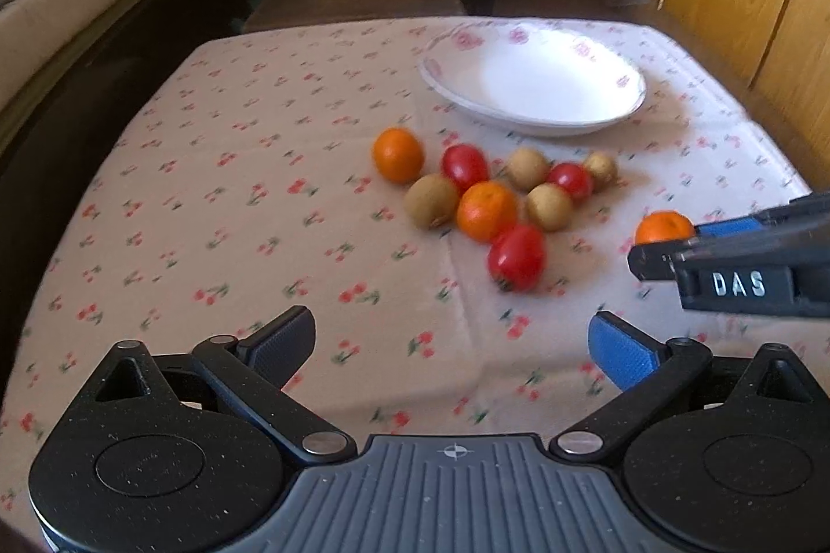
(1) Need the farther of the cherry-print cloth and the white flowered plate from the camera. Reply in plain English.
Solution: In this photo, of the cherry-print cloth and the white flowered plate, the more distant one is the white flowered plate.
(2) is the red tomato located at (x=519, y=251) thinner than 10 mm across
Solution: No.
(3) Depth of the red tomato located at (x=519, y=251) from the viewer? Reply in plain English.
Solution: From where the picture was taken, the red tomato located at (x=519, y=251) is about 208 mm away.
